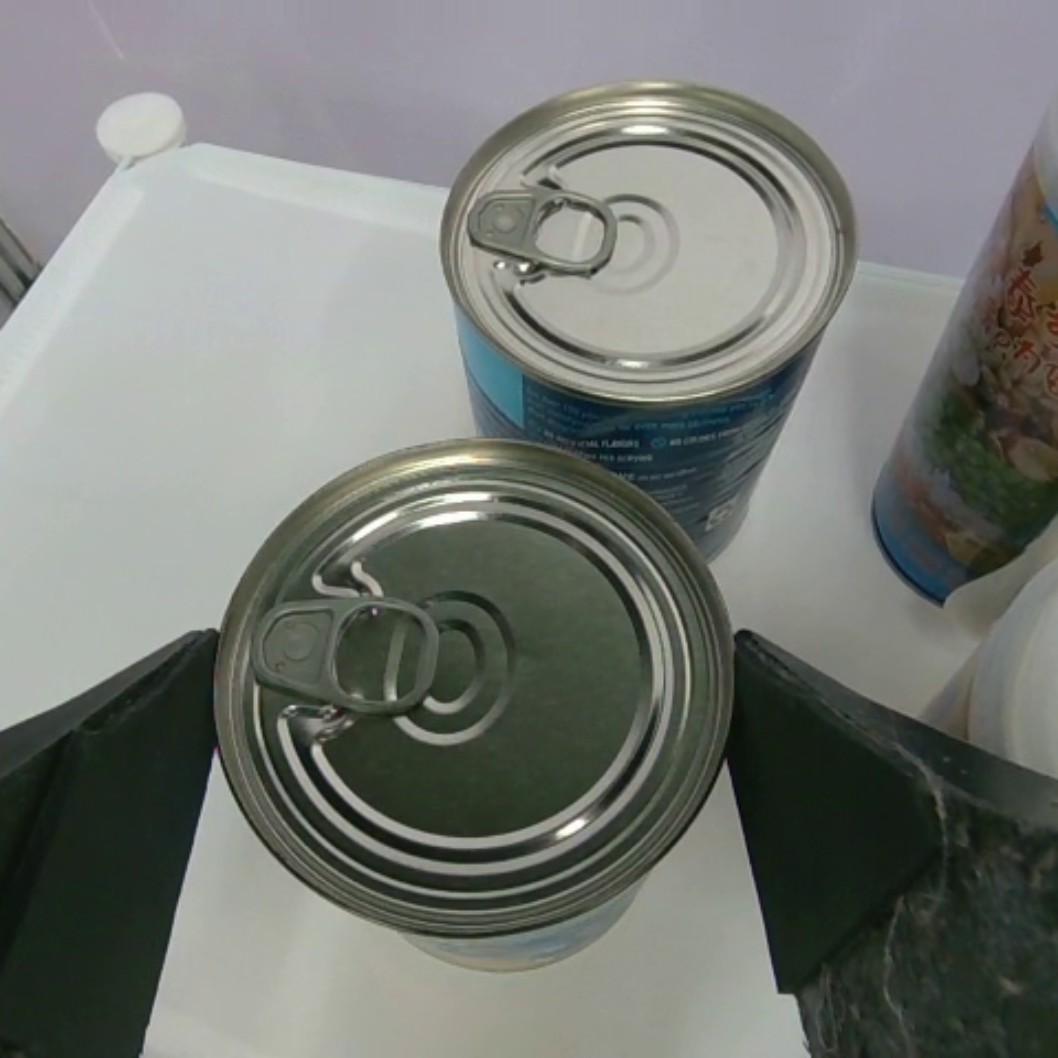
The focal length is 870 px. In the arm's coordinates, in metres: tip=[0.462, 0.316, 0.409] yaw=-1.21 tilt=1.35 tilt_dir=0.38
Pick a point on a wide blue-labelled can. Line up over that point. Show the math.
Wide blue-labelled can: pixel (472, 684)
Going straight down, the gripper lands at: (471, 646)
Error right in the image ≈ 0.001 m
Error up in the image ≈ -0.009 m
Image right, in the arm's axes = (cos(yaw), sin(yaw)) = (cos(-1.21), sin(-1.21)) = (0.353, -0.936)
Image up, in the arm's axes = (-sin(yaw), cos(yaw)) = (0.936, 0.353)
Move = error right · image right + error up · image up = 0.001 · (0.353, -0.936) + (-0.009) · (0.936, 0.353) = (-0.008, -0.004) m
Target = tip + move = (0.462, 0.316) + (-0.008, -0.004) = (0.454, 0.312) m
Length of the move = √((-0.008)² + (-0.004)²) = 0.009 m
Already lined up (within 0.02 m)? 0.009 < 0.02, so yes
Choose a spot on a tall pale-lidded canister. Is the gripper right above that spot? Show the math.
Tall pale-lidded canister: pixel (1019, 378)
Going straight down, the gripper lands at: (471, 646)
Error right in the image ≈ 0.109 m
Error up in the image ≈ 0.054 m
Image right, in the arm's axes = (cos(yaw), sin(yaw)) = (cos(-1.21), sin(-1.21)) = (0.353, -0.936)
Image up, in the arm's axes = (-sin(yaw), cos(yaw)) = (0.936, 0.353)
Move = error right · image right + error up · image up = 0.109 · (0.353, -0.936) + 0.054 · (0.936, 0.353) = (0.089, -0.083) m
Target = tip + move = (0.462, 0.316) + (0.089, -0.083) = (0.551, 0.233) m
Length of the move = √(0.089² + (-0.083)²) = 0.122 m
Lined up (within 0.02 m)? 0.122 ≥ 0.02, so no
